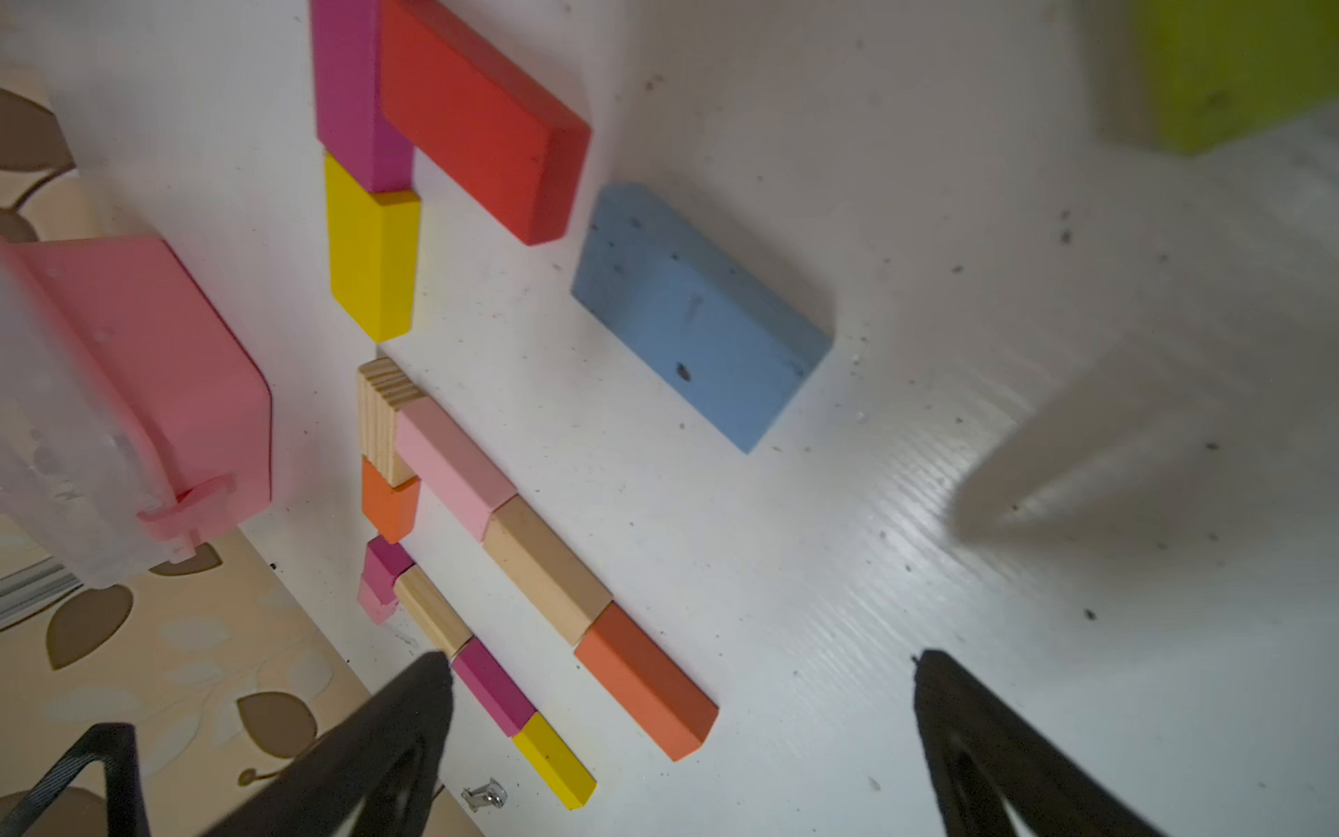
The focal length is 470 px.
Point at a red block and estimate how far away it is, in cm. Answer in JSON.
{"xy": [495, 129], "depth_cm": 11.8}
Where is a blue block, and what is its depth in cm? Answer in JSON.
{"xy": [722, 338], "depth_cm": 10.4}
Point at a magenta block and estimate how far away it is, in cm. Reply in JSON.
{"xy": [476, 667], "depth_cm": 29.9}
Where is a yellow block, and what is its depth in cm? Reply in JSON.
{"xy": [374, 222], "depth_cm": 16.1}
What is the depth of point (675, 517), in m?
0.155
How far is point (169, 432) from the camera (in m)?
0.308
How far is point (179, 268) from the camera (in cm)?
34.2
